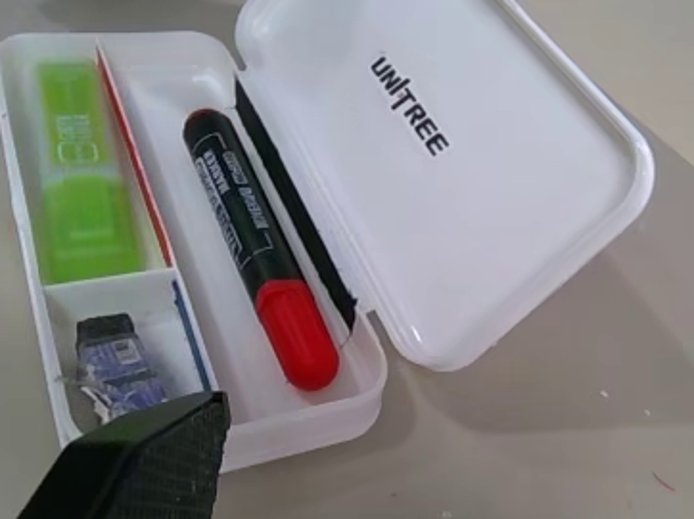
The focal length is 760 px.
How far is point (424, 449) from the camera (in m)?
0.23
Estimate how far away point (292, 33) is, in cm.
31.0
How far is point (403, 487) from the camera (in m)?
0.22
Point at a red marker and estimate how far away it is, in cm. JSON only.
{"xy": [286, 307], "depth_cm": 23.2}
